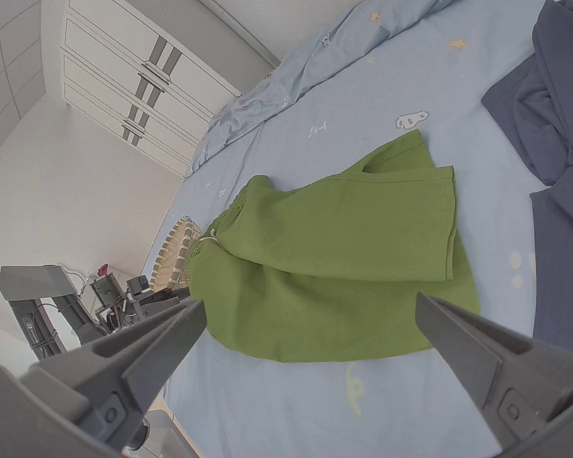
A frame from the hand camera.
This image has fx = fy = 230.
> Along the viewing direction, how far away is the surface at x=316, y=225?
The depth is 29.6 centimetres.
> Along the viewing direction, how far away is the surface at x=489, y=44?
The depth is 19.6 centimetres.
> Along the viewing direction, how far away is the surface at x=174, y=243?
The depth is 71.0 centimetres.
